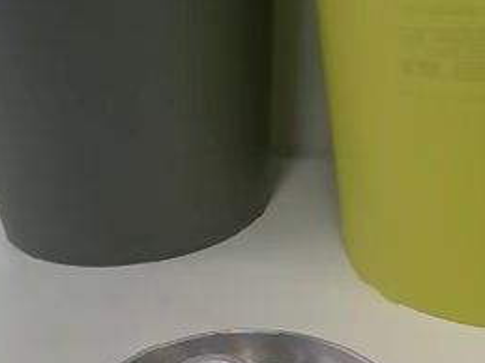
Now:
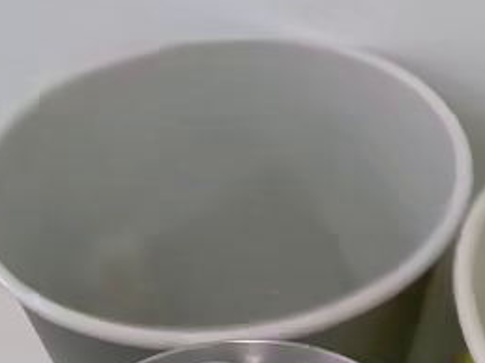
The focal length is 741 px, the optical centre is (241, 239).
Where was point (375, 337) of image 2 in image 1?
out of view
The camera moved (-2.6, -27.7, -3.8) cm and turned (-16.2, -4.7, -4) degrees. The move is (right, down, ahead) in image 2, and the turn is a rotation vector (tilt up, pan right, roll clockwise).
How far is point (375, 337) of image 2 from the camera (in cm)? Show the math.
Same point in image 1: out of view, so can't triangulate
Depth ~ 26.4 cm
